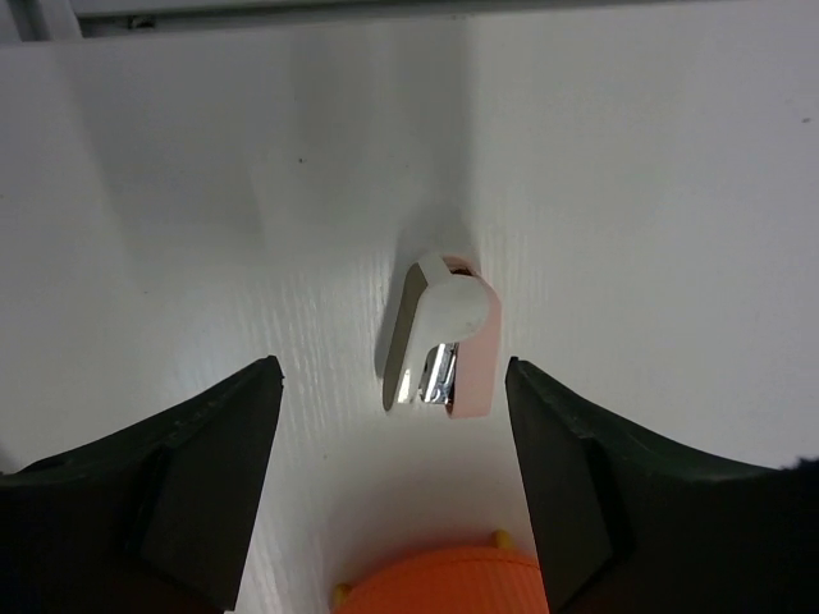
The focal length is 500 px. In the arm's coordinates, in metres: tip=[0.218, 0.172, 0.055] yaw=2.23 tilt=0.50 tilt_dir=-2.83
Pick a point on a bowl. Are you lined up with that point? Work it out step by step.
Bowl: at (442, 582)
Spot straight below the gripper: (371, 301)
Gap right in the picture ≈ 0.023 m
Gap up in the picture ≈ -0.128 m
Picture right, in the arm's axes = (cos(yaw), sin(yaw)) = (cos(2.23), sin(2.23)) = (-0.612, 0.790)
Picture up, in the arm's axes = (-sin(yaw), cos(yaw)) = (-0.790, -0.612)
Move = gap right · picture right + gap up · picture up = 0.023 · (-0.612, 0.790) + (-0.128) · (-0.790, -0.612) = (0.087, 0.097) m
New position = tip + move = (0.218, 0.172) + (0.087, 0.097) = (0.305, 0.269) m
Distance to move = √(0.087² + 0.097²) = 0.130 m
Lined up (within 0.02 m)? 0.130 ≥ 0.02, so no
